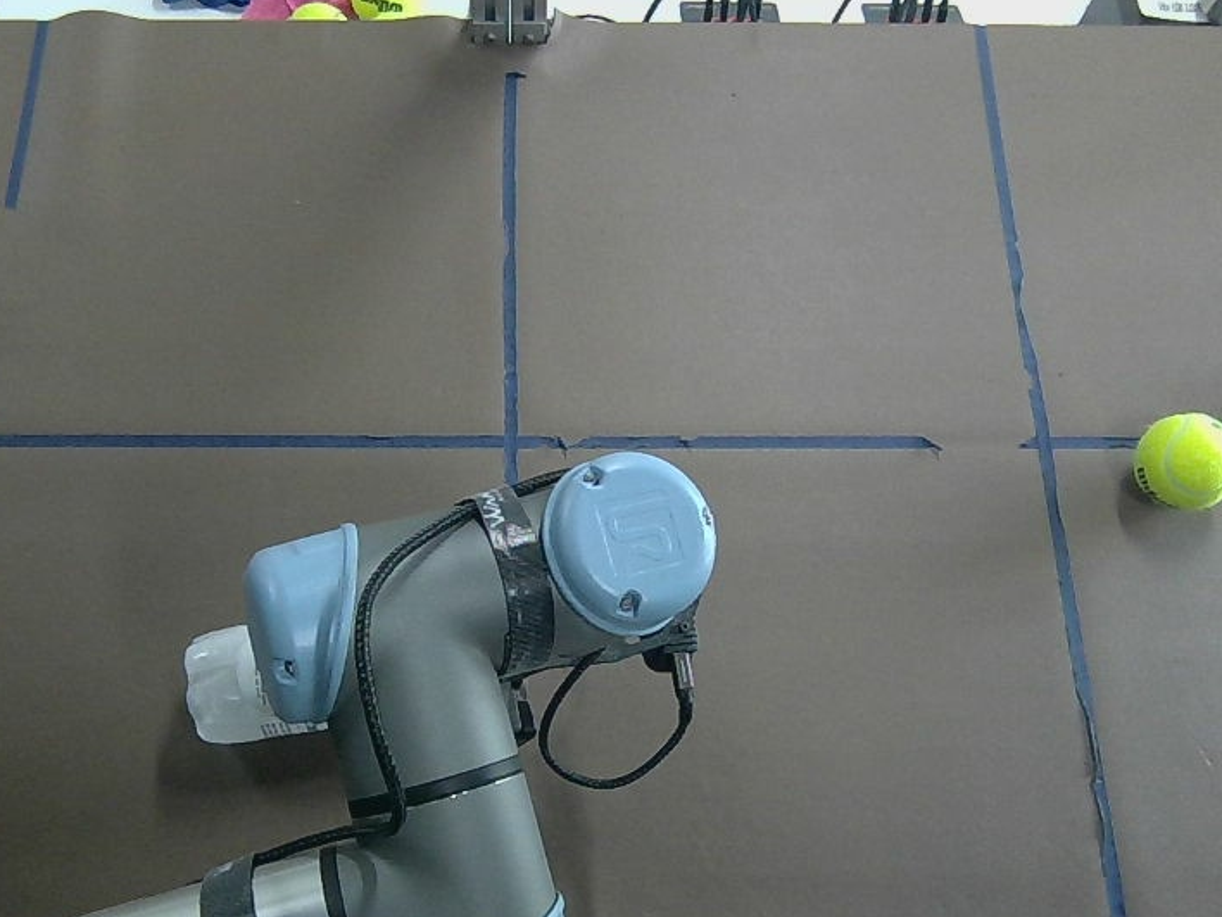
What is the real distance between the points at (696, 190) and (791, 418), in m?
0.22
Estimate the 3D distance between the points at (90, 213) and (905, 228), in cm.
65.5
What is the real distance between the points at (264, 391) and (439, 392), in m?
0.13
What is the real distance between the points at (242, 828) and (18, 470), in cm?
32.2
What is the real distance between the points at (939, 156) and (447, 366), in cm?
44.4
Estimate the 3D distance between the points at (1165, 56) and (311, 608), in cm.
95.9
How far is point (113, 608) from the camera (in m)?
0.85
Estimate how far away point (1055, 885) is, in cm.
78.9
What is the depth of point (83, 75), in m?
1.01
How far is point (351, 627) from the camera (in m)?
0.47
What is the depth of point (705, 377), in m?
0.92
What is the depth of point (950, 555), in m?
0.87
